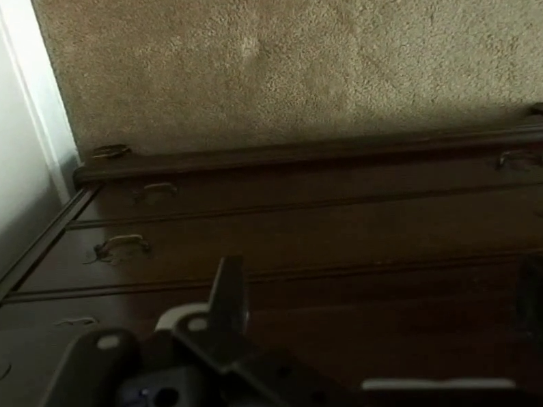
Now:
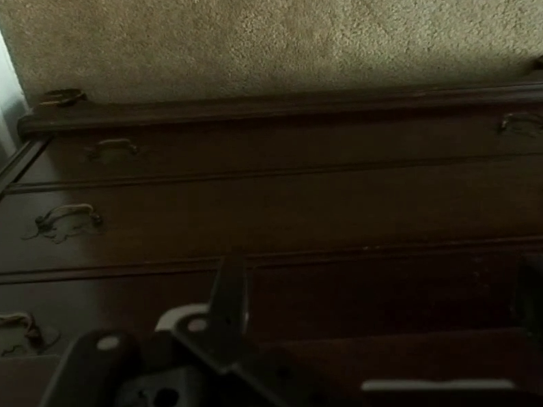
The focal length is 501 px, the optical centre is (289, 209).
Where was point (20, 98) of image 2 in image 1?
[74, 153]
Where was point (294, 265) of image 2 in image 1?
[317, 277]
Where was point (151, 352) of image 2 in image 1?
on the gripper
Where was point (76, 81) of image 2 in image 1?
[123, 137]
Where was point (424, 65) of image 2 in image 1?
[429, 114]
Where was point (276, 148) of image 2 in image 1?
[299, 187]
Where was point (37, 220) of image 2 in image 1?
[96, 248]
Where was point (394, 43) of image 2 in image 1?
[401, 96]
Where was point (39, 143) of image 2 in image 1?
[92, 189]
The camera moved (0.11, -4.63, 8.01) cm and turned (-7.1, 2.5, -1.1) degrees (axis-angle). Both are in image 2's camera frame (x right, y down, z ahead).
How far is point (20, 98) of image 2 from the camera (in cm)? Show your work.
Same point in image 1: (74, 153)
Lens distortion: small
Corrected for the turn = (74, 153) rotated by (7.1, -2.5, 1.1) degrees = (44, 83)
Shift in x = 44 - 20 = 24 px
Pixels from centre = 44 - 289 = -245 px
Depth = (focal length * move right - pixels from centre * move ahead) / shift = (501 * 0.11 - (-245) * 8.01) / 24 = (55.11 - (-1962.45)) / 24 = 2017.56 / 24 = 84.1 cm
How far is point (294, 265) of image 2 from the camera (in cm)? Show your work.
Same point in image 1: (317, 277)
Lens distortion: small
Corrected for the turn = (317, 277) rotated by (7.1, -2.5, 1.1) degrees = (294, 215)
Shift in y = 215 - 265 = -50 px
Pixels from centre = 215 - 209 = 6 px
Depth = (focal length * move down - pixels from centre * move ahead) / shift = (501 * (-4.63) - 6 * 8.01) / (-50) = (-2319.63 - 48.06) / (-50) = -2367.69 / (-50) = 47.4 cm
